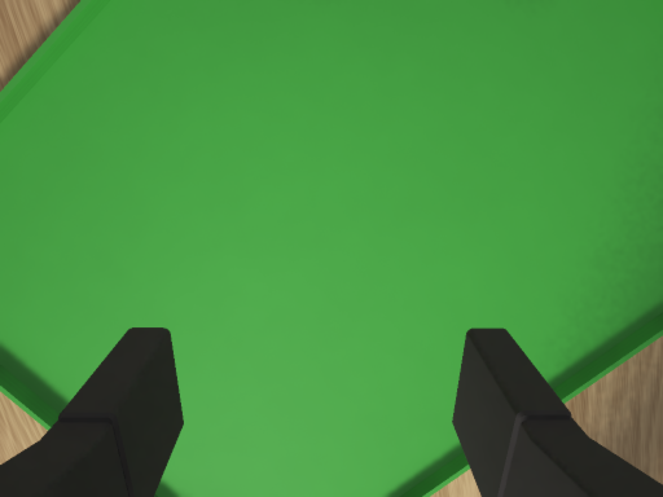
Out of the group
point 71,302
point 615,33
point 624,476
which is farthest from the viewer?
point 71,302

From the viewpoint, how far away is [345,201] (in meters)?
0.167

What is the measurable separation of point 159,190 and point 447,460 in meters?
0.181

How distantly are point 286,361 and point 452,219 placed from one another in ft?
0.316

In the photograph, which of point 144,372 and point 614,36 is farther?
point 614,36

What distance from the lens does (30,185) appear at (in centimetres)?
16.5

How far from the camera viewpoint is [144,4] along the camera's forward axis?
0.149 m

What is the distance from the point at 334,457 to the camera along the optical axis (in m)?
0.196

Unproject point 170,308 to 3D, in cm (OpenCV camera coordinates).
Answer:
(-7.1, 2.6, 17.8)

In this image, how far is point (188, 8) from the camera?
0.491 feet

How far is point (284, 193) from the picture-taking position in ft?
0.544

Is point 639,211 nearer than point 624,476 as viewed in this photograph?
No

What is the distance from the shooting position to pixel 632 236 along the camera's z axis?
0.558ft

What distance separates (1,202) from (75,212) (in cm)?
3.0

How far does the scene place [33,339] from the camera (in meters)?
0.182

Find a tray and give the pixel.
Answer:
(330, 219)

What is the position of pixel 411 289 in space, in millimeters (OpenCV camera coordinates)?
(35, 18, 176)

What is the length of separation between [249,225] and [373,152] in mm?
59
